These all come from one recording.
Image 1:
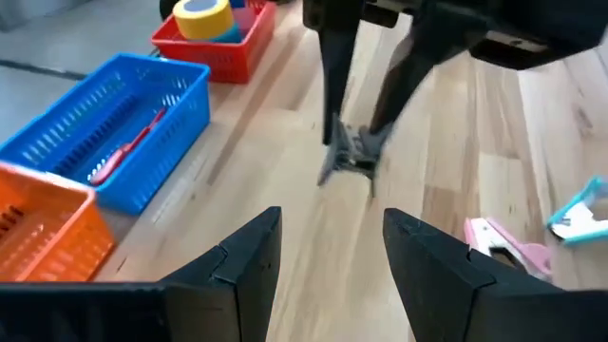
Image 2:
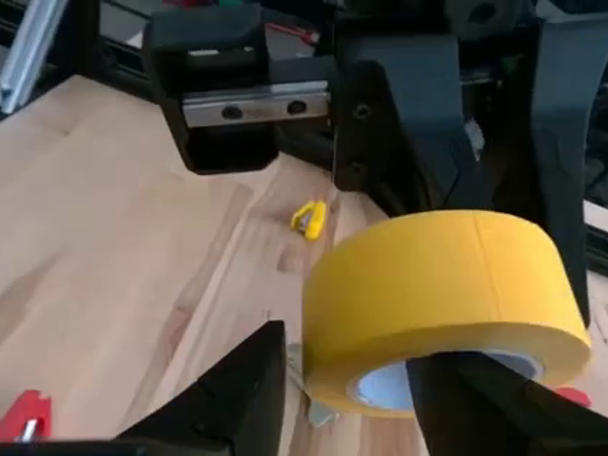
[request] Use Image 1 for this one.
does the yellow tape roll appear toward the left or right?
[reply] Left
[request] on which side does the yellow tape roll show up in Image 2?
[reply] Right
